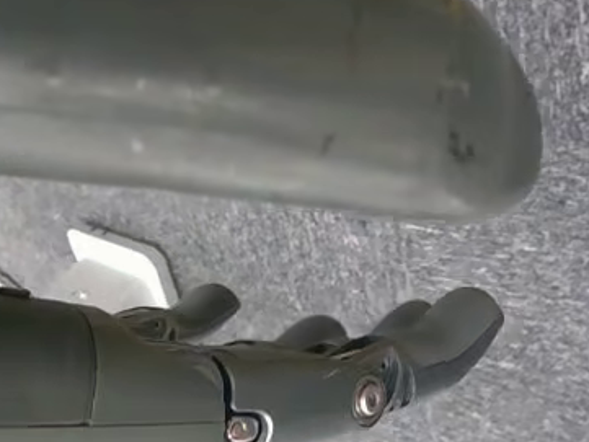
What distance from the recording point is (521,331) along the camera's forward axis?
883 mm

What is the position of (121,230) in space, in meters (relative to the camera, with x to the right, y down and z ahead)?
(-0.355, 0.021, 1.450)

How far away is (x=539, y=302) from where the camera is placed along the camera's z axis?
83.9 cm

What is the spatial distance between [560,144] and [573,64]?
88mm

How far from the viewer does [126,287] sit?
1498 millimetres

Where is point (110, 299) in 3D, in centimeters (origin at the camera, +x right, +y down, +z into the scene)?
(-39.9, 17.1, 152.1)

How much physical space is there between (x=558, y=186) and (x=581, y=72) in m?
0.13

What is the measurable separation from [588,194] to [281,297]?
1.945 ft

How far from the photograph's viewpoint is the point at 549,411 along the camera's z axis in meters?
0.92

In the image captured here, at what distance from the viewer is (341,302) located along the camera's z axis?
1.09 metres

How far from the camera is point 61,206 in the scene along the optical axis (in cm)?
157.4

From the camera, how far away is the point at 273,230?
3.654 ft

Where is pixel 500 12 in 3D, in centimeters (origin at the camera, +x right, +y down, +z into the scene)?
(20.0, -20.3, 68.8)

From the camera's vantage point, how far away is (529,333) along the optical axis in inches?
34.44

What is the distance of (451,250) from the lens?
2.918 feet
